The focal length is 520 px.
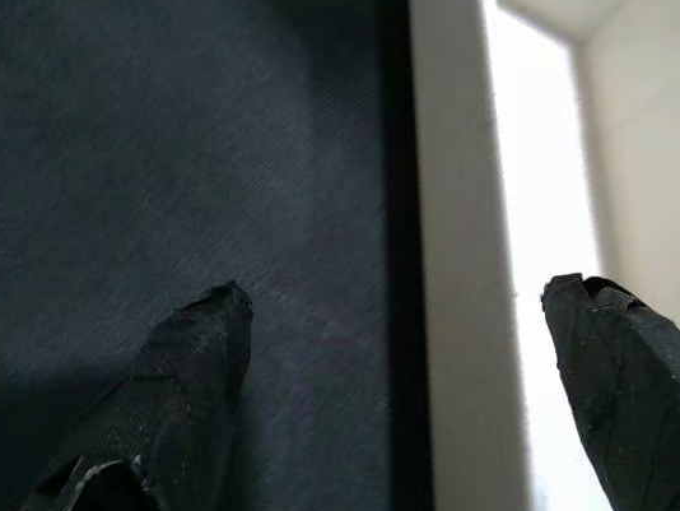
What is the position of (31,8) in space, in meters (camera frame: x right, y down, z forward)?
(-0.087, -0.070, 0.146)

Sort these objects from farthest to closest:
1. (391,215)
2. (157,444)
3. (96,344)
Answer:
(391,215), (96,344), (157,444)

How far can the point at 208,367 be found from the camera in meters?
0.081

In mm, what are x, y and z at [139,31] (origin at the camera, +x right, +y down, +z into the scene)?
(-61, -68, 157)

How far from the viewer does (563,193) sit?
0.644 feet

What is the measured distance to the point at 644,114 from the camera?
19.1 cm

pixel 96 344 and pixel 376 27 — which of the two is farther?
pixel 376 27

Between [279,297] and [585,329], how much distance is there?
0.087m

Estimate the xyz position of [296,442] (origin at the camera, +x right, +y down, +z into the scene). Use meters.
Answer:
(-0.012, 0.050, 0.140)

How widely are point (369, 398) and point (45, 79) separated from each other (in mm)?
126

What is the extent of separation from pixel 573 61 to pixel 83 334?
21.3 centimetres

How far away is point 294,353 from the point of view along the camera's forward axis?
0.147 metres

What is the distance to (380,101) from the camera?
18.5 cm

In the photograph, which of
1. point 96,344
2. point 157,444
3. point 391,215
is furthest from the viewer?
point 391,215

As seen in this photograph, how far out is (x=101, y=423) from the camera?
2.57 inches

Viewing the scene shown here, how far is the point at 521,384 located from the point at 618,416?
1.26 inches

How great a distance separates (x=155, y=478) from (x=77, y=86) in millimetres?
121

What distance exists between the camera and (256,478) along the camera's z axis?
0.438 feet

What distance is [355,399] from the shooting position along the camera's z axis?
5.85 inches

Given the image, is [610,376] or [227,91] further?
[227,91]

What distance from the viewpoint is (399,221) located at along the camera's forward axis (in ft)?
0.568

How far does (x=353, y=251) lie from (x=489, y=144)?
2.20 inches

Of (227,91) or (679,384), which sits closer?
(679,384)
